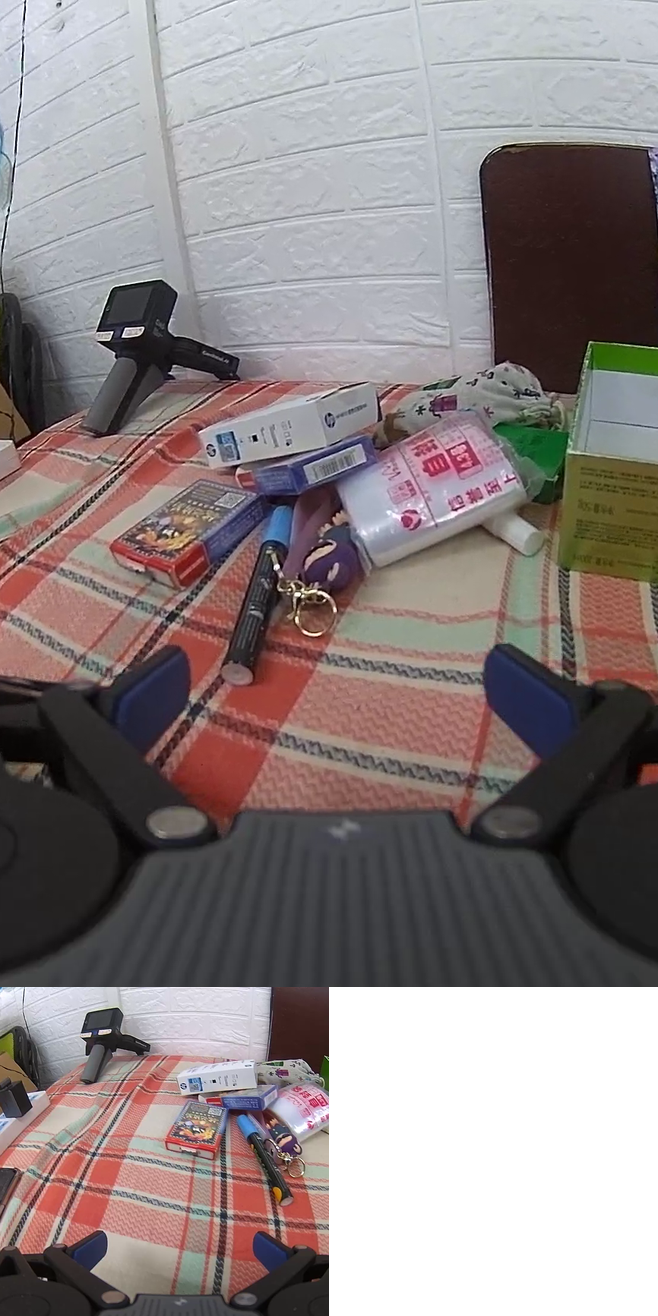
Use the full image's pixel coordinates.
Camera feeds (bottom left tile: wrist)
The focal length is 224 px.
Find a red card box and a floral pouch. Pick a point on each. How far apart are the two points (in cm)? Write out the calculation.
Red card box: at (196, 1130), depth ≈ 24.6 cm
Floral pouch: at (286, 1070), depth ≈ 31.1 cm
Gap across the image ≈ 20.5 cm
Depth gap = 31.1 - 24.6 = 6.5 cm
Straight-line distance = √(gap across the image² + depth gap²) = √(20.5² + 6.5²) = 21.5 cm
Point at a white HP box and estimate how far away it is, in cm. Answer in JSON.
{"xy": [216, 1077], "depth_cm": 28.1}
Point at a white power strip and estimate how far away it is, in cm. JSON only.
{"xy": [4, 1128], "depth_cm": 26.2}
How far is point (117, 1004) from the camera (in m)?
0.407
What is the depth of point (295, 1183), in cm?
20.9
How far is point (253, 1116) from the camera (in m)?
0.266
